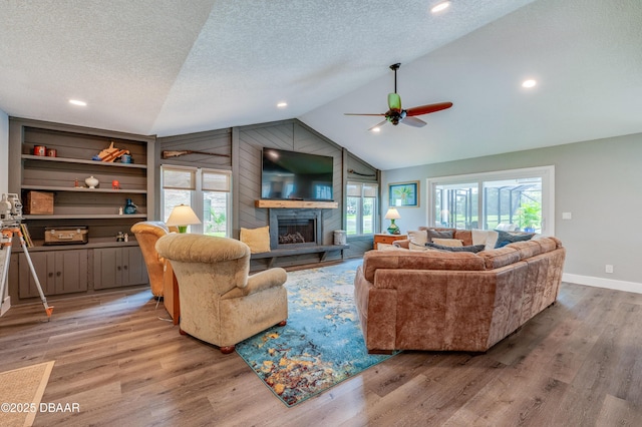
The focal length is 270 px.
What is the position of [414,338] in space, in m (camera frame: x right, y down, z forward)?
(0.78, 1.04, 2.26)

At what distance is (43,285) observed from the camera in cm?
349

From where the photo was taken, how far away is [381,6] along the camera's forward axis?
2.13 metres

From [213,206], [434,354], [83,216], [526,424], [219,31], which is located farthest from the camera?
[213,206]

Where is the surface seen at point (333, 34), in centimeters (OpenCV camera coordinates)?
(11, -159, 241)

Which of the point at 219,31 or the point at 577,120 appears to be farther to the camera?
the point at 577,120

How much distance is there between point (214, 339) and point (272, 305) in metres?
0.58

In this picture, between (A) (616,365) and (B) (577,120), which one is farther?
(B) (577,120)

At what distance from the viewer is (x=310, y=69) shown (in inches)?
123

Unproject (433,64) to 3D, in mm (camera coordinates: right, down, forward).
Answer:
(1475, -1948, 3547)

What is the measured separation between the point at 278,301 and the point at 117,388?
1.34 meters

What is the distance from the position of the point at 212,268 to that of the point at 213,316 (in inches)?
17.5

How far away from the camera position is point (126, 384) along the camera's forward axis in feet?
6.23

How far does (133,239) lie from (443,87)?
17.1 feet

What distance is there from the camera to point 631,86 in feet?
10.7

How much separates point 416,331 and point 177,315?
7.92 ft

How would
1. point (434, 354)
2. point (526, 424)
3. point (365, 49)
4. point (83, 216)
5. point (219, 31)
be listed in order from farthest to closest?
point (83, 216) > point (365, 49) > point (434, 354) > point (219, 31) > point (526, 424)

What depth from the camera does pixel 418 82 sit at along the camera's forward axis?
3.95m

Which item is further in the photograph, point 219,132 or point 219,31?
point 219,132

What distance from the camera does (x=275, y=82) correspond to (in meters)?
3.28

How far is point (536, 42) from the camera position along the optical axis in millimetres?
2857

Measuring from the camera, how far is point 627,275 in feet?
13.6

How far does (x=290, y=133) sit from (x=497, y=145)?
4149 millimetres
